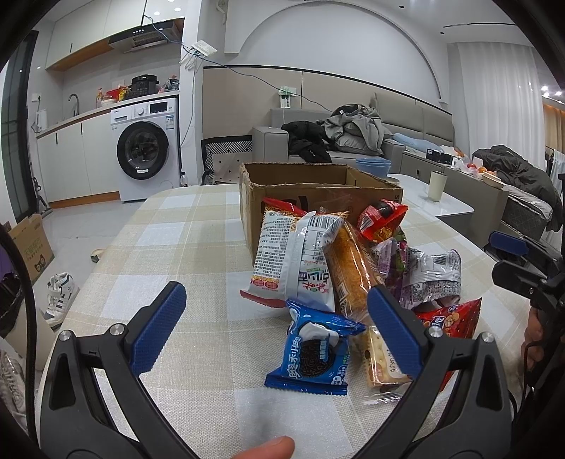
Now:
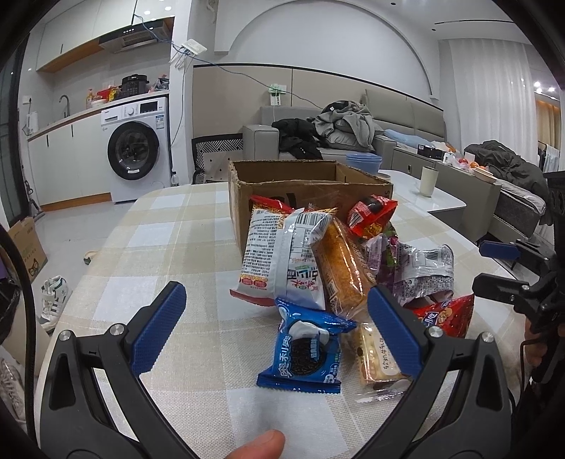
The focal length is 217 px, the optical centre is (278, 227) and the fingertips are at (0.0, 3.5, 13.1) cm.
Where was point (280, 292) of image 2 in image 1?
[291, 294]
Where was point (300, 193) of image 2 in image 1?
[312, 196]
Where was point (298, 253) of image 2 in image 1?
[310, 256]
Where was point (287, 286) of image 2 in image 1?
[298, 288]
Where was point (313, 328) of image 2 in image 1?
[323, 330]
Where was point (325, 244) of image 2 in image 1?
[336, 247]
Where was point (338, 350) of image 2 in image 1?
[347, 352]
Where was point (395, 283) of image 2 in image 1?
[403, 287]
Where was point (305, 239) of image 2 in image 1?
[317, 242]
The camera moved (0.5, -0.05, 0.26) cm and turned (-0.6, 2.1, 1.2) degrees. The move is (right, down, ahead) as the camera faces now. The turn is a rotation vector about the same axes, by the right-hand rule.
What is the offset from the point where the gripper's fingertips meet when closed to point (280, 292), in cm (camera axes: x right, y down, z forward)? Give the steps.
Match in image 1: (291, 294)
Lens distortion: small
Corrected for the turn = (291, 294) rotated by (0.6, -2.1, -1.2) degrees = (284, 291)
Parallax in x = 284 - 280 = 4 px, too small to triangulate
Depth: about 21.1 cm
Right of the camera: about 0.3 cm
Down from the camera: about 6.5 cm
Offset = (right, down, depth) - fingertips = (0.3, 6.5, 21.1) - (0.0, 3.5, 13.1) = (0.3, 3.0, 8.0) cm
Would the fingertips close on that exact spot? no
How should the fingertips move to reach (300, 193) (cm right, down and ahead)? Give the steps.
Match in image 1: (312, 196)
Lens distortion: small
Corrected for the turn = (312, 196) rotated by (0.6, -2.1, -1.2) degrees = (303, 193)
Parallax in x = 303 - 300 = 3 px, too small to triangulate
Depth: about 26.7 cm
Right of the camera = (x - centre x) * depth / focal length = (300 - 278) * 26.7 / 217 = 2.7 cm
Down from the camera = (y - centre y) * depth / focal length = (193 - 227) * 26.7 / 217 = -4.2 cm
Offset = (right, down, depth) - fingertips = (2.7, -4.2, 26.7) - (0.0, 3.5, 13.1) = (2.7, -7.7, 13.6) cm
Would the fingertips close on that exact spot? no
